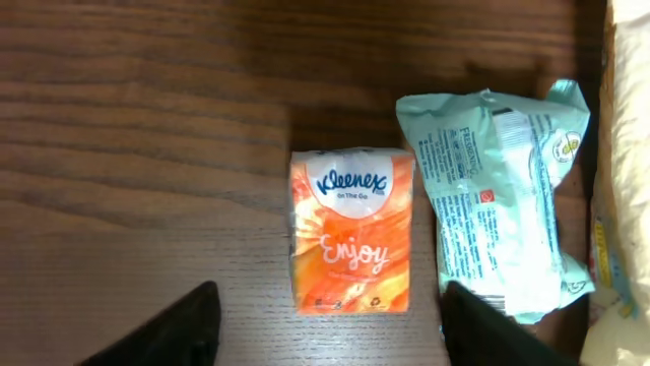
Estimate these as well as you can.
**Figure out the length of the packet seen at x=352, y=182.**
7.2 centimetres

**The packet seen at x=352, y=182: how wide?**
4.9 centimetres

